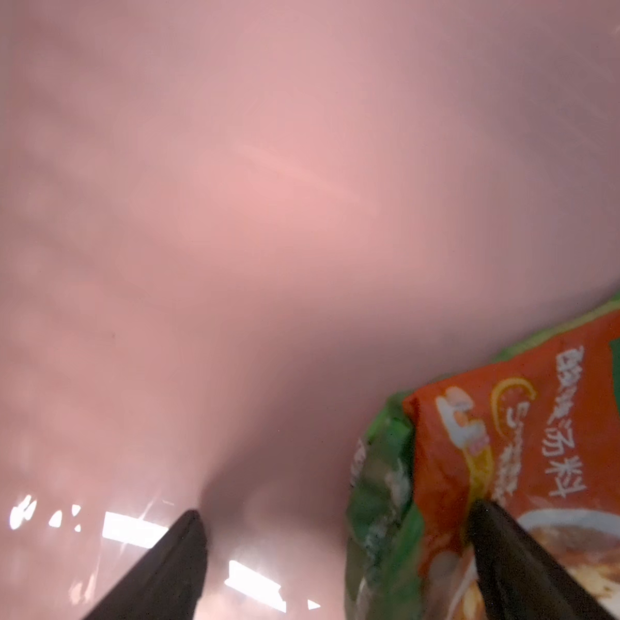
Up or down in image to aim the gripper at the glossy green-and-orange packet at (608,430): Up
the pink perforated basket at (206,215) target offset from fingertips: 3.2 centimeters left, then 7.0 centimeters up, then 2.7 centimeters forward
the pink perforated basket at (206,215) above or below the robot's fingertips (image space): Above
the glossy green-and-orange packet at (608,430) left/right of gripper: Right
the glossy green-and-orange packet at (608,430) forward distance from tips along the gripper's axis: 1.2 centimeters
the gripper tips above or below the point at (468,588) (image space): Above
